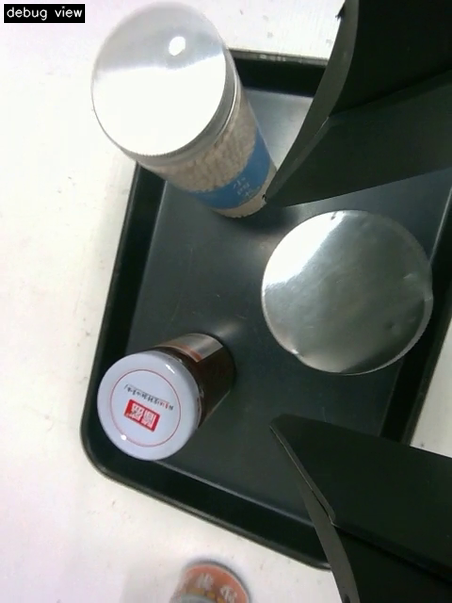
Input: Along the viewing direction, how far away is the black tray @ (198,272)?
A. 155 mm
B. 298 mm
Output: B
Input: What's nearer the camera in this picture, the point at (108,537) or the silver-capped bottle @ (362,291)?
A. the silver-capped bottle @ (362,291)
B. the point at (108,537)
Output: A
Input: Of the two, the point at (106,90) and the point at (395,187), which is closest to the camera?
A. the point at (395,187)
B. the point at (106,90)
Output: B
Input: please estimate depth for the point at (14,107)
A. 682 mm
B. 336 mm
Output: B
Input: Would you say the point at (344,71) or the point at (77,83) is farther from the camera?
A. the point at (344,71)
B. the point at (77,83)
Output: B
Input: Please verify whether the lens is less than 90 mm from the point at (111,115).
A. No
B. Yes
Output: A
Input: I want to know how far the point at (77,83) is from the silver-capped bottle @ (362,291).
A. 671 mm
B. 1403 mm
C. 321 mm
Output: C
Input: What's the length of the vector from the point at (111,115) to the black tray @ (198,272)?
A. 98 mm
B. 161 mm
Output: B
